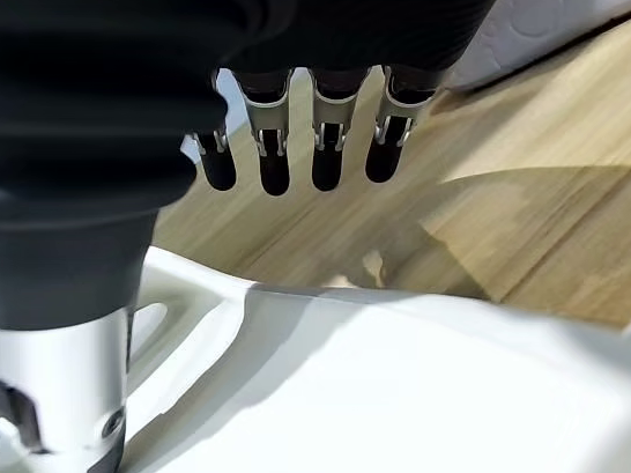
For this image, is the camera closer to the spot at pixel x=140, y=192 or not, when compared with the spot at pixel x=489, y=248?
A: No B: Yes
B
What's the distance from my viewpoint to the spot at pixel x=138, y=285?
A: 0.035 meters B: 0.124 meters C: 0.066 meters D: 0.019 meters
C
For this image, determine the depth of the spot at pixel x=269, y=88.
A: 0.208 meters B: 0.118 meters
B
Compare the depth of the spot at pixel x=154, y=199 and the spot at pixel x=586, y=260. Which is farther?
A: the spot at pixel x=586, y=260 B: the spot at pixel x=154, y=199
A
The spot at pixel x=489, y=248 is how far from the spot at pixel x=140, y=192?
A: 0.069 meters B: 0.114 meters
B
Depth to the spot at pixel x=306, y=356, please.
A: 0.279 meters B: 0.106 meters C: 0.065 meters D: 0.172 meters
B
